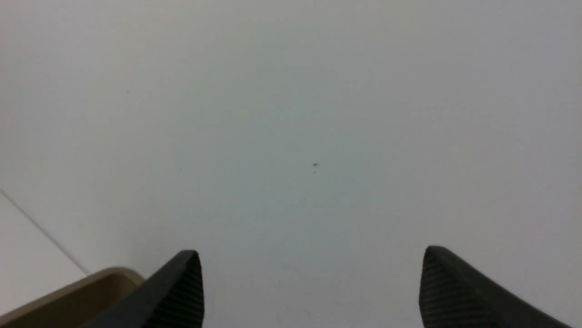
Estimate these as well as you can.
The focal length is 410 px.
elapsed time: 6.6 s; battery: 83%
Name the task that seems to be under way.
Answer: Unclear; no task is evident.
Give me the range from the camera to the surface at <83, 240>. Report lengths in mm. Return JSON.
Answer: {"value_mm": 646}
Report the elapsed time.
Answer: 6.6 s
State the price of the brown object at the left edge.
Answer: Can't tell from the photo.
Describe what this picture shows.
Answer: A mostly bare, pale grey surface with a few tiny dark specks, a brown object at the lower left, and two dark gripper fingers at the bottom edge.
